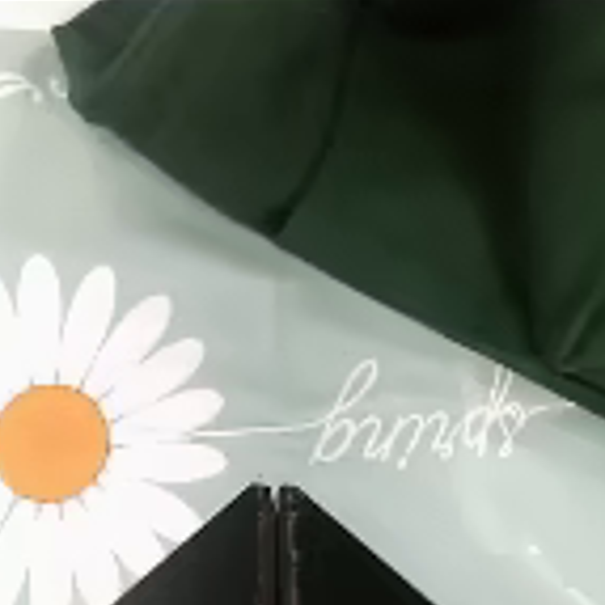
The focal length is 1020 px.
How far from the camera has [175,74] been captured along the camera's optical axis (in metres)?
0.34

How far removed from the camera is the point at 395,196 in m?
0.38

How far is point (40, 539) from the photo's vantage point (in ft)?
1.04

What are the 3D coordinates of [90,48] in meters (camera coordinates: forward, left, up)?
(0.333, 0.068, 0.082)

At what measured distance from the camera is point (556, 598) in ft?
1.33

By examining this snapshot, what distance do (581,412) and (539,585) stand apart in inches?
2.86

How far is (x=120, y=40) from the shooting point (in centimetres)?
33.5

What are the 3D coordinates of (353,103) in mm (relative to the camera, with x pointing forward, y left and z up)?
(372, -18, 72)

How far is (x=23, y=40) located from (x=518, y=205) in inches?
7.49

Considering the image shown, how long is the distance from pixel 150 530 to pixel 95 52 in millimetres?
157

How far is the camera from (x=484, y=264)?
0.39 metres

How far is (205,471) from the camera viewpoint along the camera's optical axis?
344 millimetres

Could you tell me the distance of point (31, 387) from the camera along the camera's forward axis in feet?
1.05

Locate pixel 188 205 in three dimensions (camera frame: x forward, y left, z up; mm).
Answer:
(347, 39, 33)

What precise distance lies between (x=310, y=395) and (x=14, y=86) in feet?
0.47

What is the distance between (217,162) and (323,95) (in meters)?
0.05

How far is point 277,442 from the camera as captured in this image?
35.7 centimetres

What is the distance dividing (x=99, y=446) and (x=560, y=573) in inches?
7.84
